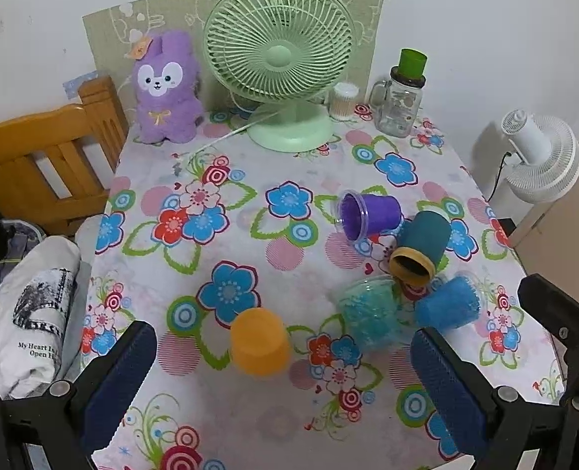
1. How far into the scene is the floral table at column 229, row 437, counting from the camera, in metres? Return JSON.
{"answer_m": 0.293}
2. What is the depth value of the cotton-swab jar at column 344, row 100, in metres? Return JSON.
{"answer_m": 0.593}
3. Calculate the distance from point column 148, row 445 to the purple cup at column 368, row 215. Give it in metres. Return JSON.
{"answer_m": 0.410}
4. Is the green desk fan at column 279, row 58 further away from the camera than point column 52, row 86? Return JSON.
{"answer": false}
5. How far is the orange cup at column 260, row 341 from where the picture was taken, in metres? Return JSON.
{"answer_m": 0.288}
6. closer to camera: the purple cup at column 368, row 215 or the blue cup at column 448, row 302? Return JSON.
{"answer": "blue cup"}
